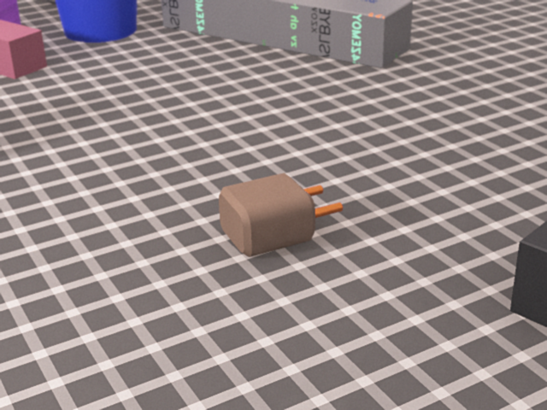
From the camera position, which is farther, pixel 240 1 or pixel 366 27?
pixel 240 1

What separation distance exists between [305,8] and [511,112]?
165 mm

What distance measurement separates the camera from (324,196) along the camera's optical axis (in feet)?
1.414

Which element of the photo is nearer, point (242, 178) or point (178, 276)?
point (178, 276)

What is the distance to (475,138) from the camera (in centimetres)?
48.6

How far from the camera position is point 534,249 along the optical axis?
325 mm

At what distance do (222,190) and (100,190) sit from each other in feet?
0.272

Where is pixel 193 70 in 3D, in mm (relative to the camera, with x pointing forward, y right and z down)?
(590, -54, -91)

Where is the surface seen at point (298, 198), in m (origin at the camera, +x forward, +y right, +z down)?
(0.381, 0.011, -0.003)

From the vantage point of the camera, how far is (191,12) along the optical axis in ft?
2.142

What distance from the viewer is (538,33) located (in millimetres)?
641

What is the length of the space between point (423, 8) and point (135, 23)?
23.0 cm

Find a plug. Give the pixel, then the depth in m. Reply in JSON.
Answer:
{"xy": [270, 213], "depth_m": 0.374}

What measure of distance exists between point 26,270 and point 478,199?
215mm

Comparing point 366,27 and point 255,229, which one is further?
point 366,27

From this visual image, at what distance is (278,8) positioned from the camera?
1.999 ft

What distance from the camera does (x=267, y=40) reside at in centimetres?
62.6

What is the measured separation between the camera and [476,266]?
37.4cm
